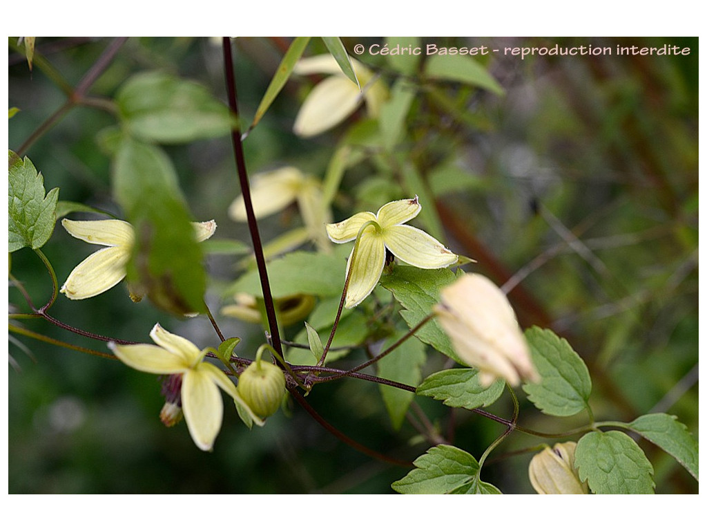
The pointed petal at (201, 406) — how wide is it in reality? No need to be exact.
12 mm
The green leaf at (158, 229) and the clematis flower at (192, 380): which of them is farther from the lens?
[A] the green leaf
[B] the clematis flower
B
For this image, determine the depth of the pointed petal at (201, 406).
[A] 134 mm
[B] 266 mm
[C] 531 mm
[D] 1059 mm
B
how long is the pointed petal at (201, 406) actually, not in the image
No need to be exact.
25 mm
